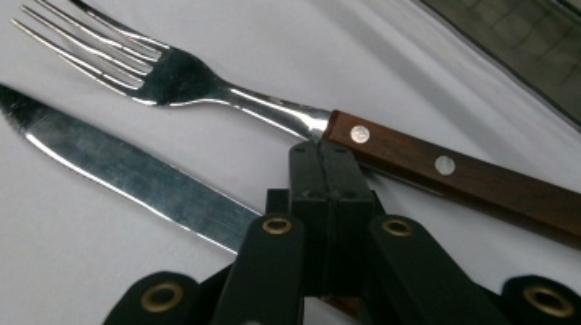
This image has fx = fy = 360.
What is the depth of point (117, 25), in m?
0.133
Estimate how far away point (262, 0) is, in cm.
13.8
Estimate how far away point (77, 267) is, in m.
0.102
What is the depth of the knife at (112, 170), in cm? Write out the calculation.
Real size ~ 1.5 cm
Edges: (104, 186), (127, 143)
Size in pixels = sqrt((127 - 104)**2 + (186 - 143)**2) = 49 px
Depth = focal length * real size / size in pixels = 360 * 1.5 / 49 = 11.0 cm
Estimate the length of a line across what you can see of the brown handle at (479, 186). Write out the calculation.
Real size ~ 1.3 cm
Edges: (473, 204), (488, 165)
Size in pixels = sqrt((488 - 473)**2 + (204 - 165)**2) = 42 px
